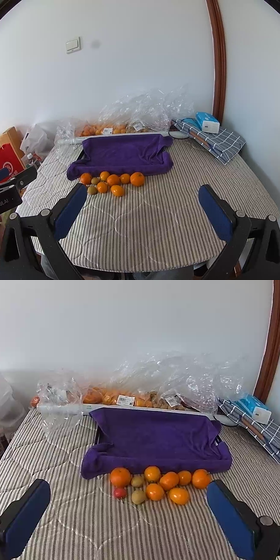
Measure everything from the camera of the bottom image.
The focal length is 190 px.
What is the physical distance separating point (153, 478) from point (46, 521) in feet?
0.73

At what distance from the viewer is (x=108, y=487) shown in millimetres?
355

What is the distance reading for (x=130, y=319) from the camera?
58.2 centimetres

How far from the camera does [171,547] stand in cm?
25.7

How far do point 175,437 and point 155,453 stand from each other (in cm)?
9.5

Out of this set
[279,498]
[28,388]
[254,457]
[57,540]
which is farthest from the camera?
[28,388]

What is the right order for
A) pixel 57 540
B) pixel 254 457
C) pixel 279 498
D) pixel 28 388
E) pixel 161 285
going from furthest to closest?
pixel 28 388
pixel 161 285
pixel 254 457
pixel 279 498
pixel 57 540

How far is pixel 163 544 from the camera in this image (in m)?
0.26

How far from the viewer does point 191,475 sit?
38.0 cm

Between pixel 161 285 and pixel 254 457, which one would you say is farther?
pixel 161 285

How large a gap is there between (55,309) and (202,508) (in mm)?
722

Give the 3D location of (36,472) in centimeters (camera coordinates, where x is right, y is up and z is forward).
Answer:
(-22.6, -11.4, 35.4)

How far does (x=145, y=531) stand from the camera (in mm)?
280

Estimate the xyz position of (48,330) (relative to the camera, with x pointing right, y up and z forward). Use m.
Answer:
(-0.320, 0.323, 0.551)

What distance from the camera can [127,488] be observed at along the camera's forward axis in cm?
35.8

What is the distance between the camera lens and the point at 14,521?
61 mm

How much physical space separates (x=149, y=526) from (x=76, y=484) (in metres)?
0.17

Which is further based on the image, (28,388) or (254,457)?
(28,388)

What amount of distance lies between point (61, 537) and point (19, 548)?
0.24 meters

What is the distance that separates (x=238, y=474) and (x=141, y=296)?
2.047 feet

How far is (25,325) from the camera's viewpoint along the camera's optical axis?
1.717 feet

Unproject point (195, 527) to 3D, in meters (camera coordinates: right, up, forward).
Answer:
(0.104, -0.195, 0.293)
